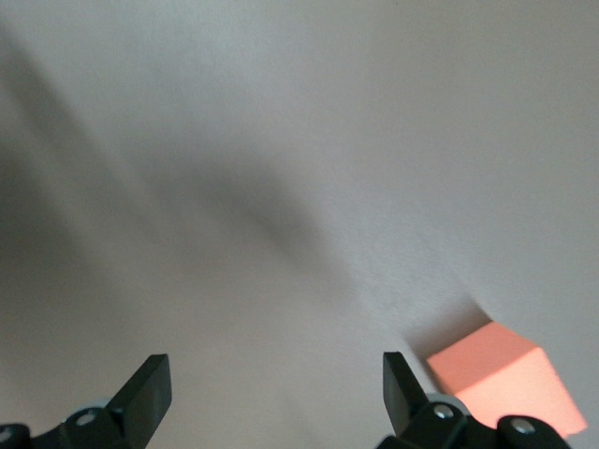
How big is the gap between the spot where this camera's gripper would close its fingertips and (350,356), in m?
0.145

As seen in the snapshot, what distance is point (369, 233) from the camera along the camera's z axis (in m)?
0.290

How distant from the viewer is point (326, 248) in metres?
0.292

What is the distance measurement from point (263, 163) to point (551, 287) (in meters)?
0.252

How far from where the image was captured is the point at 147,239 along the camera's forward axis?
0.296 m

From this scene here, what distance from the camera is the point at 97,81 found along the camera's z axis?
11.65 inches

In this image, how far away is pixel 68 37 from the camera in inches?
11.67

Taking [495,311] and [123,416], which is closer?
[123,416]

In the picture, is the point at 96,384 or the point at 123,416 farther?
the point at 96,384

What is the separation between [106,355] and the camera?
298mm

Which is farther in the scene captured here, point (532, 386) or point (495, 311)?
point (495, 311)

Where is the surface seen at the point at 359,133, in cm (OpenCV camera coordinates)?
(4.7, -7.4, 29.0)

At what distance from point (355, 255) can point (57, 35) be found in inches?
12.00

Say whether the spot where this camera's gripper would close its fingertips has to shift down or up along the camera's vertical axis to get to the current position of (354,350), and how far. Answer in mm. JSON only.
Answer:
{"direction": "down", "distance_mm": 41}

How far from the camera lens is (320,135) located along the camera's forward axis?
0.291 m

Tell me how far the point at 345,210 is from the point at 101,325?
22.3 cm

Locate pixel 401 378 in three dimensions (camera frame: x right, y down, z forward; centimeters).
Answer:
(3.5, 5.3, 12.6)

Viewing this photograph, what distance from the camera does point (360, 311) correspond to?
0.291m

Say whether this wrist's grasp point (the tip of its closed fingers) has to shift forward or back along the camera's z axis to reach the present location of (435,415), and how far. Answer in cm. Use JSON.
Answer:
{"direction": "back", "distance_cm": 6.1}

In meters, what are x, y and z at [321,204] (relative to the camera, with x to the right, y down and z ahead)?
(0.016, -0.017, 0.291)

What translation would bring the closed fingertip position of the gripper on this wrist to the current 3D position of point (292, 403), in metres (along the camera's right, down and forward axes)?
(0.003, 0.085, 0.129)

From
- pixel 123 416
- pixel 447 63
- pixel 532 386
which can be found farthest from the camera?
pixel 447 63

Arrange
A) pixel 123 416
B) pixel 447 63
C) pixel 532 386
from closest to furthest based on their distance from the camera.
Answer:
1. pixel 123 416
2. pixel 532 386
3. pixel 447 63

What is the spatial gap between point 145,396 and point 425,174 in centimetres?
24.6

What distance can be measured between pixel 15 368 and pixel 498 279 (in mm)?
404

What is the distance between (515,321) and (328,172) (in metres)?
0.191

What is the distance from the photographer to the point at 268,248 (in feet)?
0.961
